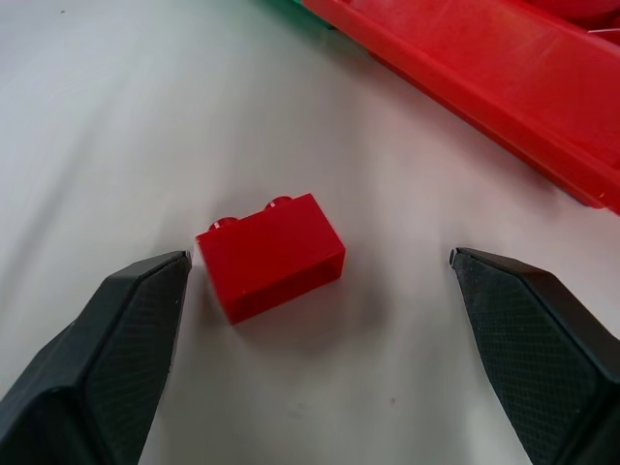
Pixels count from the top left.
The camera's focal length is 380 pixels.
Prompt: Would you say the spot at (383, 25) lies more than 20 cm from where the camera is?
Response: no

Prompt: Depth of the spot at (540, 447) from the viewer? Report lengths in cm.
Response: 6.6 cm or so.

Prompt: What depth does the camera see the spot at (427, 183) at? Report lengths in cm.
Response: Looks like 11.8 cm.

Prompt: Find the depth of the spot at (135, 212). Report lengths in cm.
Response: About 11.2 cm from the camera.

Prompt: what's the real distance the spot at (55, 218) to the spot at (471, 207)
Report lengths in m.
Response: Best guess: 0.122 m.

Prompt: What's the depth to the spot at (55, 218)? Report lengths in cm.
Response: 11.1 cm, roughly.

